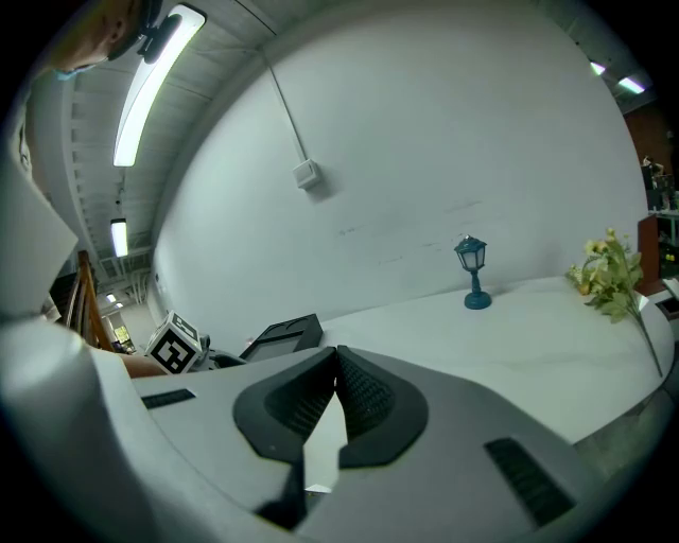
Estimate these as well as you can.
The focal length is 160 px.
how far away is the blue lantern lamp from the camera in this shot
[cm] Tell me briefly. Around 32.4 centimeters.
